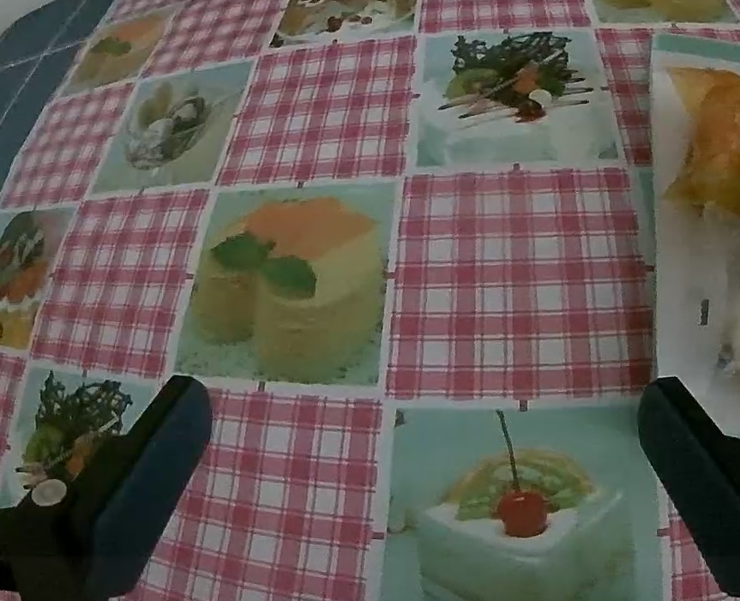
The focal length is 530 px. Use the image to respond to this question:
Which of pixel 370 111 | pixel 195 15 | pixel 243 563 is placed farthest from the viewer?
pixel 195 15

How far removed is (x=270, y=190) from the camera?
30.4 centimetres

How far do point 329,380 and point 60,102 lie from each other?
0.406 metres

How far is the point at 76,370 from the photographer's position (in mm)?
286

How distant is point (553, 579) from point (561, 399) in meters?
0.078

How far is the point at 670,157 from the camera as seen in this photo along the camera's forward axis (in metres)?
0.223

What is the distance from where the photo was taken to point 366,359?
0.807 ft

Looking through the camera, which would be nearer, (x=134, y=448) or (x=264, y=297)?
(x=134, y=448)

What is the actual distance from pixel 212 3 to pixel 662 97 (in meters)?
0.405

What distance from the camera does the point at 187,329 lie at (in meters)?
0.278

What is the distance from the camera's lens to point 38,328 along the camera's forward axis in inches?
12.17

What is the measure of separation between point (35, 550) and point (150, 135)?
0.359 m

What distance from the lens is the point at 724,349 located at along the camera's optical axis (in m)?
0.185

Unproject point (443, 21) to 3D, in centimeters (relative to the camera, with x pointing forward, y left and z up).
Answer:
(33.3, -5.0, 19.6)

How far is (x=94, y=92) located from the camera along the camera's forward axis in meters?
0.414

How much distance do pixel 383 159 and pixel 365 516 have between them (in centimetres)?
19.1

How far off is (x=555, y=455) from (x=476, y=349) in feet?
0.198

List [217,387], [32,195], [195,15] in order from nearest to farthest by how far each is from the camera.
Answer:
[217,387] < [32,195] < [195,15]

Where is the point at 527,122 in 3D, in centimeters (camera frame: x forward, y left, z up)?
(28.0, -9.0, 10.1)

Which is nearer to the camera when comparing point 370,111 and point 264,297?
point 264,297

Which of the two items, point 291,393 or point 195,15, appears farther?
point 195,15

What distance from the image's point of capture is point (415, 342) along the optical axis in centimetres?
24.3

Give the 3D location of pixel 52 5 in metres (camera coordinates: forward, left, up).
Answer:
(0.574, 0.477, 0.402)
